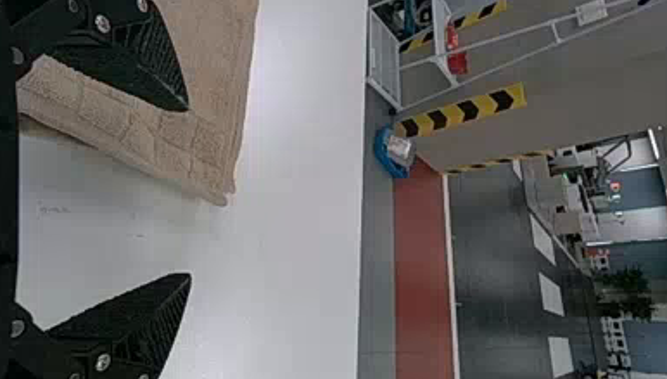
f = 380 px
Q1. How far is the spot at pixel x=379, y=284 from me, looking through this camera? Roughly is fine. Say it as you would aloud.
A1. Seven feet

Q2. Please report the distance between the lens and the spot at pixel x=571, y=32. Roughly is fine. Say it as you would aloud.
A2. Six feet

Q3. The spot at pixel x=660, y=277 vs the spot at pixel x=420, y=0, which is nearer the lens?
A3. The spot at pixel x=420, y=0

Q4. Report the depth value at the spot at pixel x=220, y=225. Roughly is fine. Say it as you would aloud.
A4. One foot

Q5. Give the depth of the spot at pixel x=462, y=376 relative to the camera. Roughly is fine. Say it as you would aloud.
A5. Nine feet

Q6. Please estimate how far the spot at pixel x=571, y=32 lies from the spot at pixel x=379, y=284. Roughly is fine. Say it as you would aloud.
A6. Six feet

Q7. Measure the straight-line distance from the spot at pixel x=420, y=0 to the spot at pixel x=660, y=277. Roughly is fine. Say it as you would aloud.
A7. Forty feet

